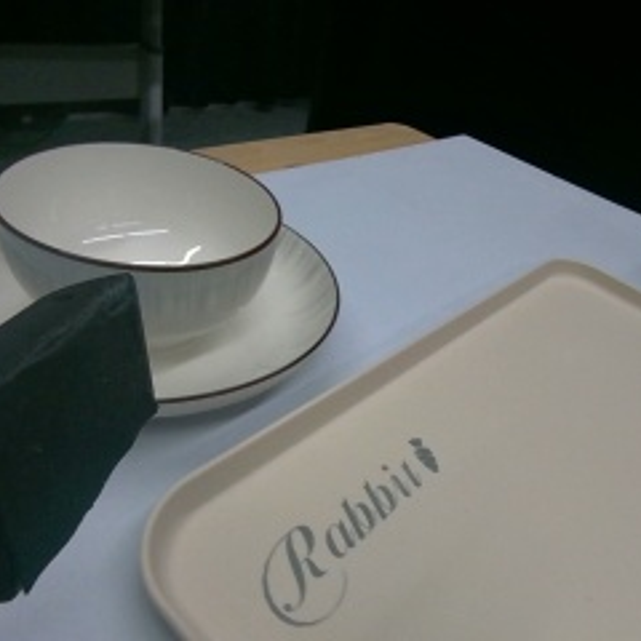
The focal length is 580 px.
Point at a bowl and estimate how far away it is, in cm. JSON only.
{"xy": [108, 206], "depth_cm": 28.2}
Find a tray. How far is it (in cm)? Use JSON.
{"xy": [508, 492], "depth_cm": 24.9}
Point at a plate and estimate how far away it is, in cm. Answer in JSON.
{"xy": [212, 375], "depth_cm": 25.9}
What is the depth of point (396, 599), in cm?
19.8
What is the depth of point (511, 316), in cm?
37.5
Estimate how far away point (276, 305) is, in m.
0.312
